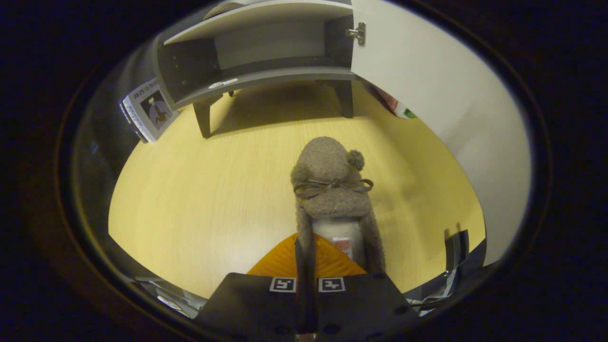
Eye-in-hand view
**Would you say the pale wooden floor at column 199, row 199 sits under 500 mm away from the camera? Return a boolean.**
true

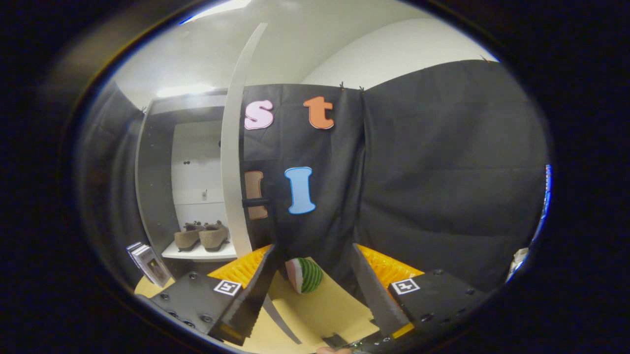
**Would you say the small watermelon-slice toy at column 305, row 275 sits under 840 mm away from the camera? Return a boolean.**
true

